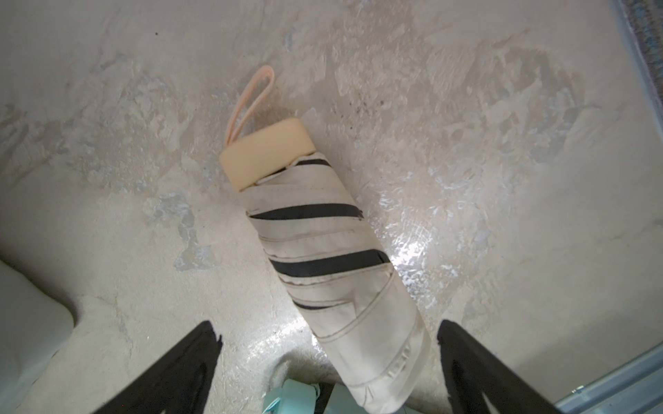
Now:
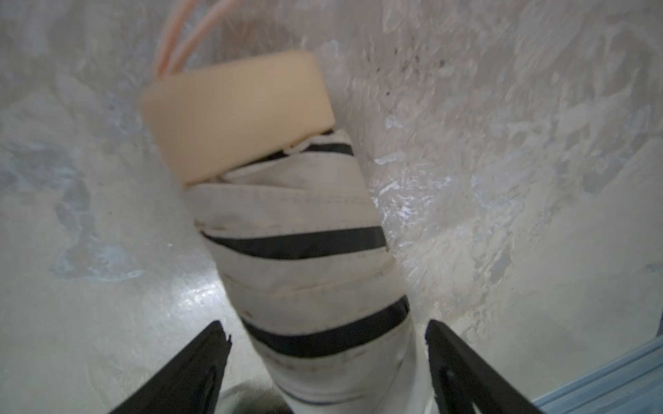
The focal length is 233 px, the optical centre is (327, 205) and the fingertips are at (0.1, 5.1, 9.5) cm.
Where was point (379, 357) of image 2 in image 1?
[357, 282]
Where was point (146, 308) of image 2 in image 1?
[223, 289]
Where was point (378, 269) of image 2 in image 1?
[350, 227]
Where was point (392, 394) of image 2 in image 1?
[372, 311]
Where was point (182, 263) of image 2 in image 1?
[242, 255]
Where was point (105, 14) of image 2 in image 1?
[202, 125]
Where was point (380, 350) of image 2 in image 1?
[356, 277]
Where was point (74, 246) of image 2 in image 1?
[185, 249]
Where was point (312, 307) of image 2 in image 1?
[307, 246]
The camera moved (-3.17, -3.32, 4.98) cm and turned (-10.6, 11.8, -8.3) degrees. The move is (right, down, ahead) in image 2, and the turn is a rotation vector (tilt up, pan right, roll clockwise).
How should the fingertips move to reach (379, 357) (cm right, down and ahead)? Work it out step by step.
In image 1: (357, 282)
Lens distortion: small
Without the rotation = (357, 282) rotated by (10.6, -11.8, 8.3) degrees = (301, 236)
Shift in y = 236 − 357 = -121 px
Pixels from centre = 236 − 205 = 31 px
Depth = (focal length × move down − pixels from centre × move ahead) / shift = (233 × (-3.32) − 31 × 4.98) / (-121) = (-773.56 − 154.38) / (-121) = -927.94 / (-121) = 7.7 cm
Right of the camera ≈ 1.7 cm
Down from the camera ≈ 4.7 cm
Offset = (right, down, depth) − fingertips = (1.7, 4.7, 7.7) − (0.1, 5.1, 9.5) = (1.6, -0.4, -1.8) cm
Between the fingers? maybe
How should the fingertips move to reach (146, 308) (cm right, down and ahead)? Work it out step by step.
In image 1: (223, 289)
Lens distortion: small
Without the rotation = (223, 289) rotated by (10.6, -11.8, 8.3) degrees = (156, 230)
Shift in y = 230 − 308 = -78 px
Pixels from centre = 230 − 205 = 25 px
Depth = (focal length × move down − pixels from centre × move ahead) / shift = (233 × (-3.32) − 25 × 4.98) / (-78) = (-773.56 − 124.5) / (-78) = -898.06 / (-78) = 11.5 cm
Right of the camera ≈ -9.0 cm
Down from the camera ≈ 4.7 cm
Offset = (right, down, depth) − fingertips = (-9.0, 4.7, 11.5) − (0.1, 5.1, 9.5) = (-9.1, -0.4, 2.0) cm
Between the fingers? no
